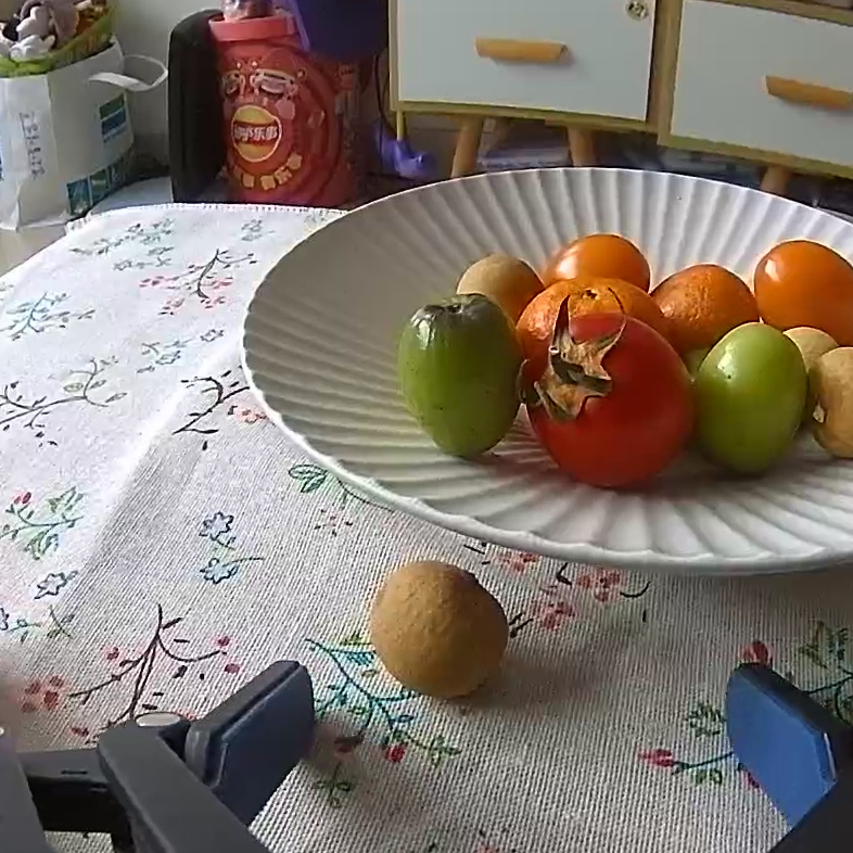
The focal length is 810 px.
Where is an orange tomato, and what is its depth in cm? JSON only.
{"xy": [594, 257], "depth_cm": 23.2}
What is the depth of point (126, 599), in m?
0.176
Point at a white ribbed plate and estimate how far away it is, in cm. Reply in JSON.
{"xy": [329, 312], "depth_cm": 21.8}
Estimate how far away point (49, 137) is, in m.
1.176
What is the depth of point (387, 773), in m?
0.146
